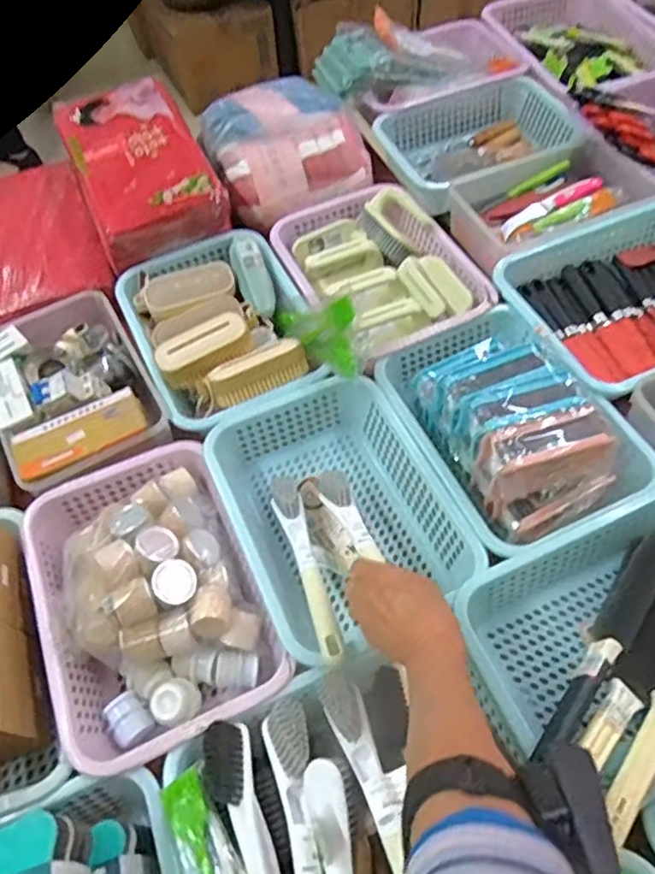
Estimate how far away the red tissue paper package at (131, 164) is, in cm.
95.2
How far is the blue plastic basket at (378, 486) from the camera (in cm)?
70.7
